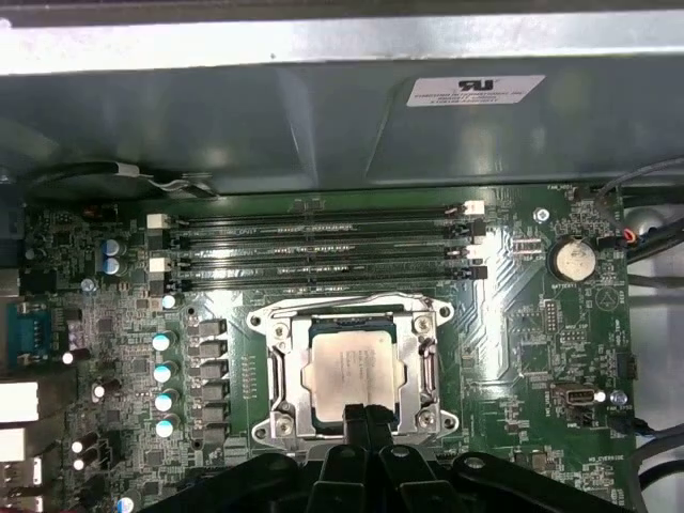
> Assuming the axes x forward, y right, z up, what is the location of the coin battery in centimeters relative to the camera?
(20.9, 11.4, 0.2)
